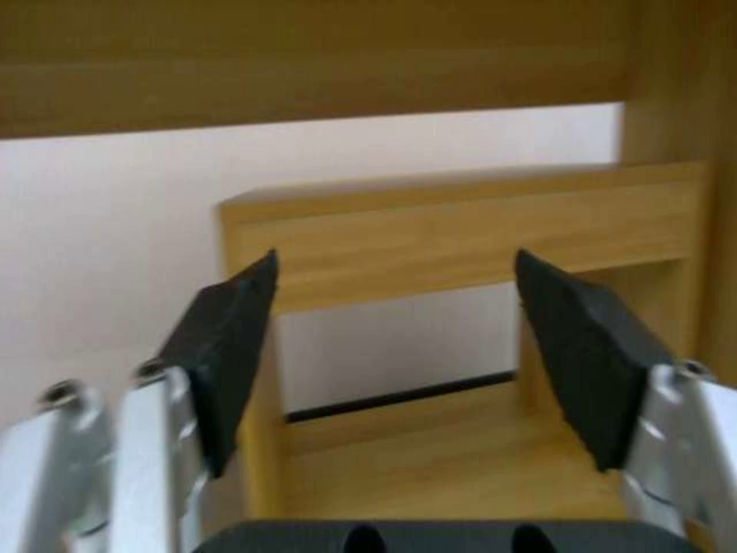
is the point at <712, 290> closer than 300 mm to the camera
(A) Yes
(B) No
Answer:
B
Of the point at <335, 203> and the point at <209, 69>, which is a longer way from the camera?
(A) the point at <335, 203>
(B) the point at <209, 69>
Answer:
B
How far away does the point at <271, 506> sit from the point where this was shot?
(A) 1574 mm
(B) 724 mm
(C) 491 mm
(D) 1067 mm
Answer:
C
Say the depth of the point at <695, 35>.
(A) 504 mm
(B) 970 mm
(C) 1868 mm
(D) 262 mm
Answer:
A
